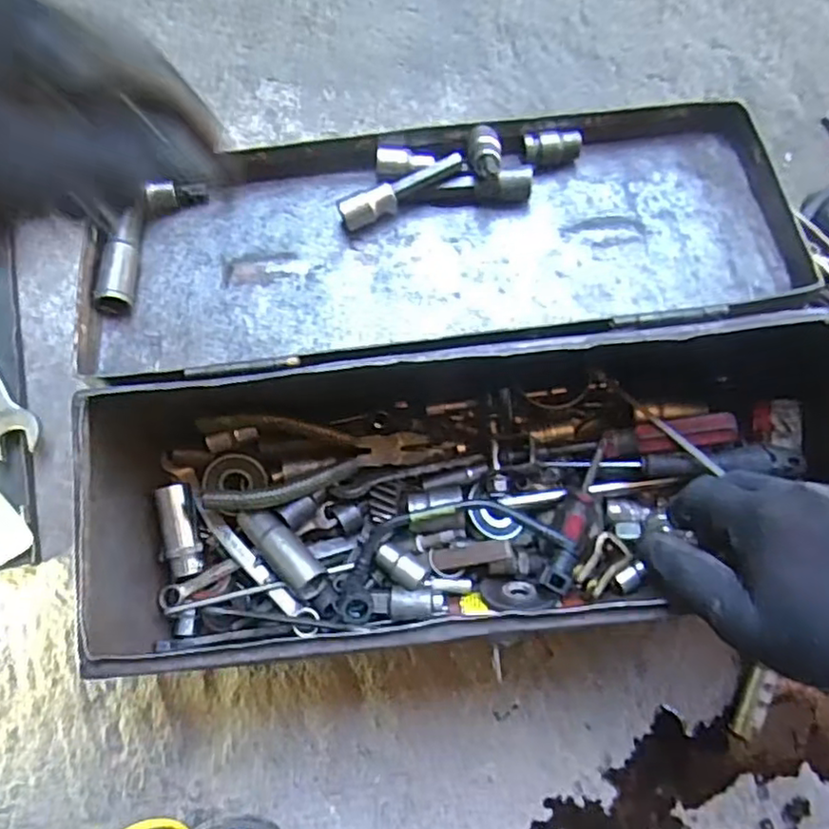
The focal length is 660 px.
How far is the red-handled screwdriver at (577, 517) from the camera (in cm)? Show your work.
Opposite edges: (603, 439), (550, 592)
Physical size parallel to the image plane ≈ 11.2 cm
Size in the image = √((603 - 550)² + (592 - 439)²) = 162 px
Distance from the camera = focal length · physical size / size in the image = 660 · 11.2 / 162 = 45.6 cm
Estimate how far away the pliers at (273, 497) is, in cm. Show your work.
Opposite edges: (202, 503), (450, 448)
Physical size parallel to the image plane ≈ 17.6 cm
Size in the image = √((450 - 202)² + (503 - 448)²) = 254 px
Distance from the camera = focal length · physical size / size in the image = 660 · 17.6 / 254 = 45.7 cm
